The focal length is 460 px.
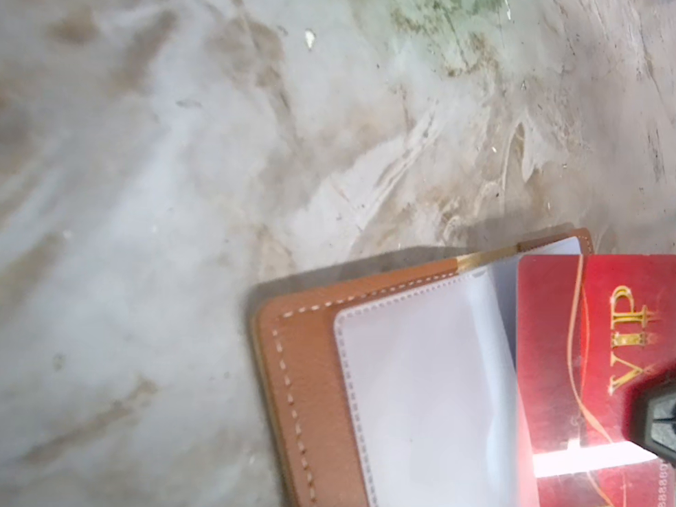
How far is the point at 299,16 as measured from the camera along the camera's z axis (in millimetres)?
113

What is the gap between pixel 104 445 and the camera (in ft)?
0.232

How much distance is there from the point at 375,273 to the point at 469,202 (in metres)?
0.049

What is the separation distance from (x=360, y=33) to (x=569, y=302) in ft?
0.282

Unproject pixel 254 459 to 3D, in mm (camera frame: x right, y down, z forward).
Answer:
(-15, 36, 84)

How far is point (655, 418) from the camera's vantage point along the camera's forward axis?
0.117m

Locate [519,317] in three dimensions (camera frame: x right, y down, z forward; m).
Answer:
(0.050, 0.017, 0.120)

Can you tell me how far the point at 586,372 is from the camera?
119 millimetres

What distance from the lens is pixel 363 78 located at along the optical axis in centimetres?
12.2

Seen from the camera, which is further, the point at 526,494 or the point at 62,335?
the point at 526,494

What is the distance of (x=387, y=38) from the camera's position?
0.431ft

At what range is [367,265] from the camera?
111 millimetres

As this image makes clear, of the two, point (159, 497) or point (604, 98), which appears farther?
point (604, 98)

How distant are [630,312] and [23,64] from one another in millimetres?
140

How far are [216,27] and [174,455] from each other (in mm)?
74

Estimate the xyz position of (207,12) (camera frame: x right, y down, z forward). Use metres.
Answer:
(-0.023, -0.041, 0.097)

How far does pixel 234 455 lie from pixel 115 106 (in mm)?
57

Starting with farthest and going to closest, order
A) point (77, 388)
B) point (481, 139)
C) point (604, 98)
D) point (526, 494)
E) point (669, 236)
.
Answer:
point (669, 236), point (604, 98), point (481, 139), point (526, 494), point (77, 388)

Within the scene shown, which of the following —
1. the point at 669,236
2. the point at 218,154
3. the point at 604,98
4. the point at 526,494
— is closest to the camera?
the point at 218,154

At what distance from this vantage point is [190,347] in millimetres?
81

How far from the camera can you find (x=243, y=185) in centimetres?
9.4

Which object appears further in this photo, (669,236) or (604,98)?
(669,236)

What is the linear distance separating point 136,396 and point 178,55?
0.056 m
